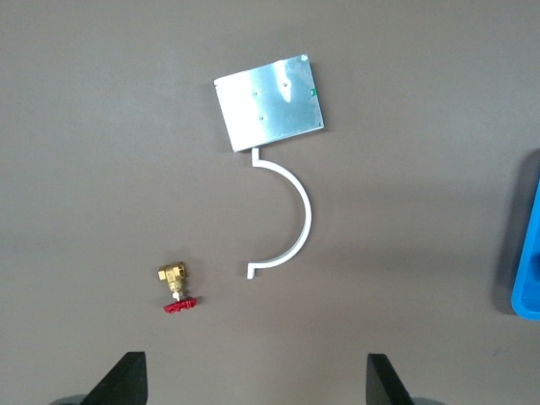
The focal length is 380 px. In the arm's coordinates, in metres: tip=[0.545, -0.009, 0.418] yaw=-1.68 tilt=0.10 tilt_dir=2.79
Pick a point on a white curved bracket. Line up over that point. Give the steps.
White curved bracket: pixel (308, 213)
Where the gripper would land: (279, 222)
Gap right in the image ≈ 0.043 m
Gap up in the image ≈ 0.016 m
Image right, in the arm's axes = (cos(yaw), sin(yaw)) = (cos(-1.68), sin(-1.68)) = (-0.109, -0.994)
Image up, in the arm's axes = (-sin(yaw), cos(yaw)) = (0.994, -0.109)
Move = gap right × image right + gap up × image up = 0.043 × (-0.109, -0.994) + 0.016 × (0.994, -0.109) = (0.011, -0.044) m
Goal = tip + move = (0.545, -0.009) + (0.011, -0.044) = (0.556, -0.053) m
Distance to move = √(0.011² + (-0.044)²) = 0.045 m
Lined up to begin with (within 0.02 m)? 0.045 ≥ 0.02, so no
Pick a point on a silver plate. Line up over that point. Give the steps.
Silver plate: pixel (270, 101)
Where the gripper would land: (279, 222)
Gap right in the image ≈ -0.008 m
Gap up in the image ≈ 0.173 m
Image right, in the arm's axes = (cos(yaw), sin(yaw)) = (cos(-1.68), sin(-1.68)) = (-0.109, -0.994)
Image up, in the arm's axes = (-sin(yaw), cos(yaw)) = (0.994, -0.109)
Move = gap right × image right + gap up × image up = -0.008 × (-0.109, -0.994) + 0.173 × (0.994, -0.109) = (0.173, -0.011) m
Goal = tip + move = (0.545, -0.009) + (0.173, -0.011) = (0.718, -0.020) m
Distance to move = √(0.173² + (-0.011)²) = 0.173 m
Lined up to begin with (within 0.02 m)? 0.173 ≥ 0.02, so no
